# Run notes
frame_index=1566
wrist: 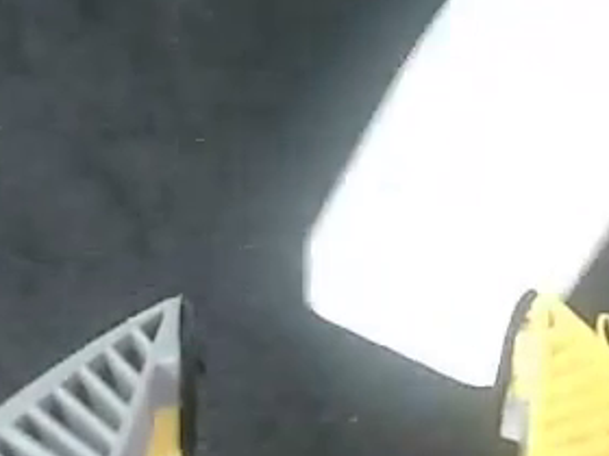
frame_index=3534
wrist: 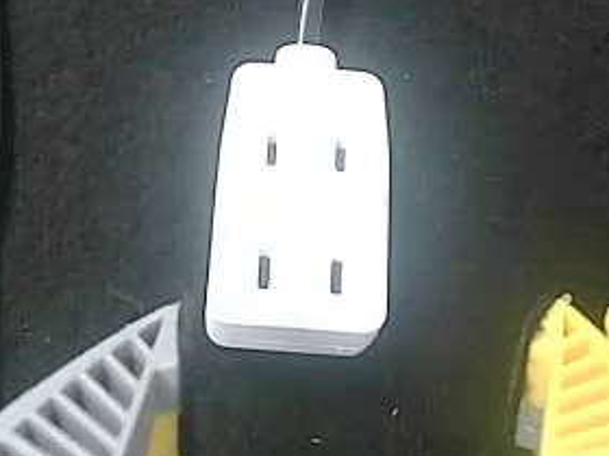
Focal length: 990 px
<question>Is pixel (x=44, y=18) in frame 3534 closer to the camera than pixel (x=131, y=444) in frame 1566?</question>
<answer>no</answer>
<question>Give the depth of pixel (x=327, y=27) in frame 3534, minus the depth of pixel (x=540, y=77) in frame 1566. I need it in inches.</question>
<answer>3.8 in</answer>
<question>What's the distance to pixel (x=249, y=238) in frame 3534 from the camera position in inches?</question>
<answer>6.4 in</answer>
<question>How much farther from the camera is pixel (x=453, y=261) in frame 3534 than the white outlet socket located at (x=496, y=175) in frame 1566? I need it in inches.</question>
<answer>2.9 in</answer>
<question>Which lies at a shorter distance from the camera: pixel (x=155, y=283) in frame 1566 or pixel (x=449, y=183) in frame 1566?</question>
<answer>pixel (x=449, y=183) in frame 1566</answer>
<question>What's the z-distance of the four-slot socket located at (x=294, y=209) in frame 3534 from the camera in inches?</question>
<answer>6.6 in</answer>
